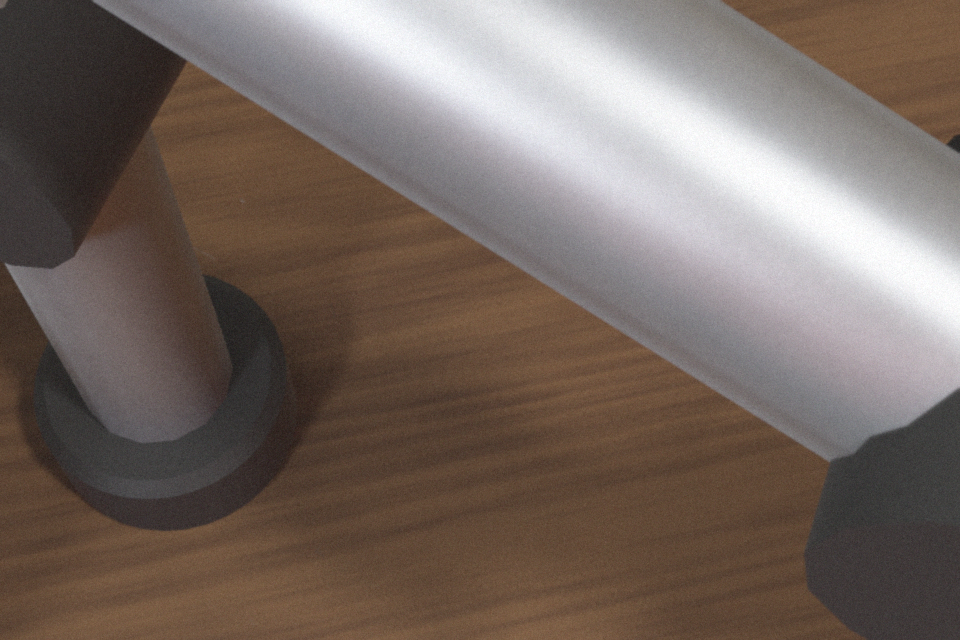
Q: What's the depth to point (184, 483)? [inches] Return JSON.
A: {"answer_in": 16.6}
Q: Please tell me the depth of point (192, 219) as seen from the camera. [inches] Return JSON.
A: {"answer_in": 19.7}
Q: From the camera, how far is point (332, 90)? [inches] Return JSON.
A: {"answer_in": 7.1}
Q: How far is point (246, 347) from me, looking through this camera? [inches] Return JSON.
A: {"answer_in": 17.3}
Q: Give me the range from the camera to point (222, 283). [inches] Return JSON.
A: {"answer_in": 17.8}
